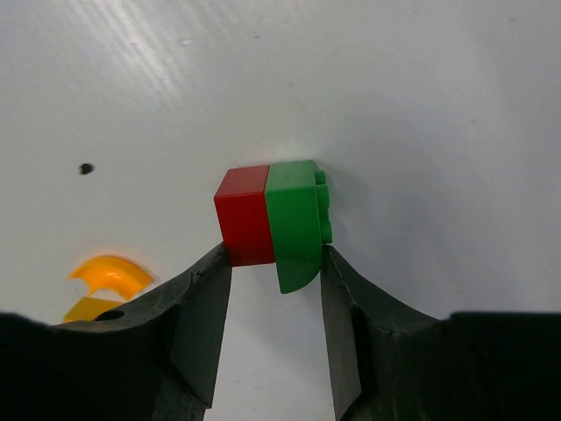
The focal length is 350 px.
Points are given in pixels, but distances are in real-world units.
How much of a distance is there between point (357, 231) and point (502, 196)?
0.066 meters

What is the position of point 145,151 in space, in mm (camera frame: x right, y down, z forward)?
(-66, -26, 159)

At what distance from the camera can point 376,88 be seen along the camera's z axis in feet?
0.455

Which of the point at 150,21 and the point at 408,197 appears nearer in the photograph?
the point at 150,21

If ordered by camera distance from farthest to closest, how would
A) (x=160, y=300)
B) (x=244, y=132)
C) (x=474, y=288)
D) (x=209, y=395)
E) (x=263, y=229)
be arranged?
(x=474, y=288) > (x=244, y=132) > (x=263, y=229) > (x=209, y=395) > (x=160, y=300)

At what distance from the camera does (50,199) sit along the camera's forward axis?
0.174 m

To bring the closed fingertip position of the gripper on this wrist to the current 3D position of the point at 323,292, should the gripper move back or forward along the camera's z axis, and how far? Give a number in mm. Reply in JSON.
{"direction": "back", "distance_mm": 21}

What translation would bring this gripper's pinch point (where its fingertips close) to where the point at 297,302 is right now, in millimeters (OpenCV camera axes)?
(11, 33, 39)

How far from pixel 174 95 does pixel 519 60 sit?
13.8cm

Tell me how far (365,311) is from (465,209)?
105 mm

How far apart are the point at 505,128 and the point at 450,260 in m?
0.066

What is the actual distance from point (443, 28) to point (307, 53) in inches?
2.03

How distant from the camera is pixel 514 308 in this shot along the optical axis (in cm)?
17.8

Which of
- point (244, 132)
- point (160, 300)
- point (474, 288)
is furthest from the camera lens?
point (474, 288)

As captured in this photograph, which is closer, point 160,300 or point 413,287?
point 160,300

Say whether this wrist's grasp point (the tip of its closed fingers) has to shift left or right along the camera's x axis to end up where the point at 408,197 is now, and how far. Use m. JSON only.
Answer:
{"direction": "right", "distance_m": 0.061}

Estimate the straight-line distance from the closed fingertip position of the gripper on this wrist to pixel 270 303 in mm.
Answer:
53

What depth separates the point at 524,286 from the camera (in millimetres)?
172

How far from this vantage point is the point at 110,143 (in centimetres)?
15.8

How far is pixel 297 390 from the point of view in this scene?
219 mm

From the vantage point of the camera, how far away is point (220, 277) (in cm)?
12.6

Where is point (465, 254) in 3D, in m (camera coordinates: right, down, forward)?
(0.087, 0.023, 0.167)

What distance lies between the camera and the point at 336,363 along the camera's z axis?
98mm

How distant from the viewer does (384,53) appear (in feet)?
0.437

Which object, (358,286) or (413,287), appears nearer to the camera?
(358,286)

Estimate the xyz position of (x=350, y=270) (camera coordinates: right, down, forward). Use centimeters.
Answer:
(2.0, 2.0, 11.1)

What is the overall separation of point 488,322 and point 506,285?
0.169m
